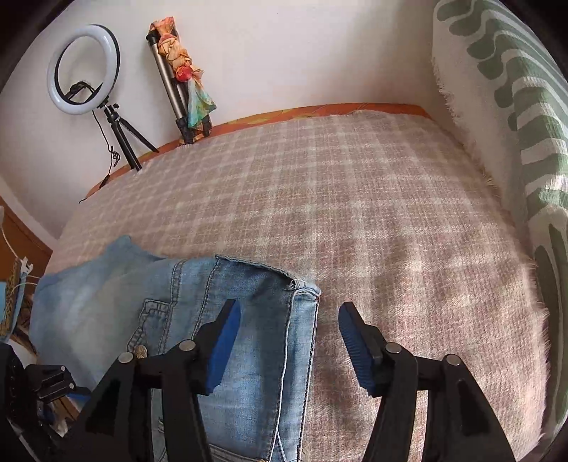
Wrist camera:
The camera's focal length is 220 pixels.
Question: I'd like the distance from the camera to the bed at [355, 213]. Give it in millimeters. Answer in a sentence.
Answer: The estimated depth of the bed at [355, 213] from the camera is 218 mm.

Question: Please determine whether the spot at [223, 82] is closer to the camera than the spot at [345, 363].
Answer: No.

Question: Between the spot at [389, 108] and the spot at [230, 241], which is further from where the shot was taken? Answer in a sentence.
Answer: Between the spot at [389, 108] and the spot at [230, 241], the one that lies farther from the camera is the spot at [389, 108].

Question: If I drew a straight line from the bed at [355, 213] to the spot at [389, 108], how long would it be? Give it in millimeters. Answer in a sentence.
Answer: The Euclidean distance from the bed at [355, 213] to the spot at [389, 108] measures 338 mm.

